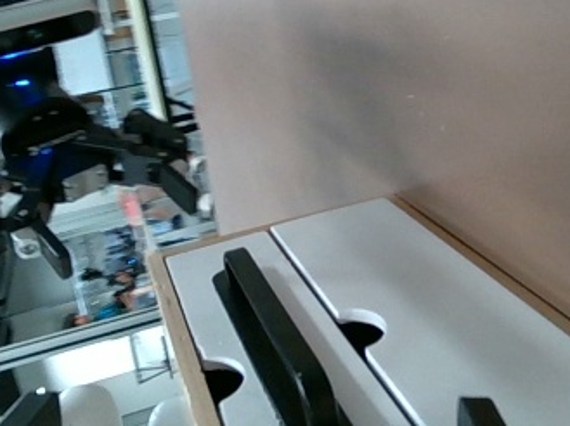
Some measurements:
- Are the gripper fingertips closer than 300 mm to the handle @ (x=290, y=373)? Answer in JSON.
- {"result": true}
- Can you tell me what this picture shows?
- It shows pale panels with a black handle set in a wooden-edged frame, with a black robotic gripper at the upper left and a cluttered room behind it.
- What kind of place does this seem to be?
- It looks like a cluttered indoor workspace or lab, with robotic equipment near a wooden-edged box.
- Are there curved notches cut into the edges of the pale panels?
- Yes, there are.
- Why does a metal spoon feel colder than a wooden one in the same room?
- Metal conducts heat away from your hand faster than wood does.
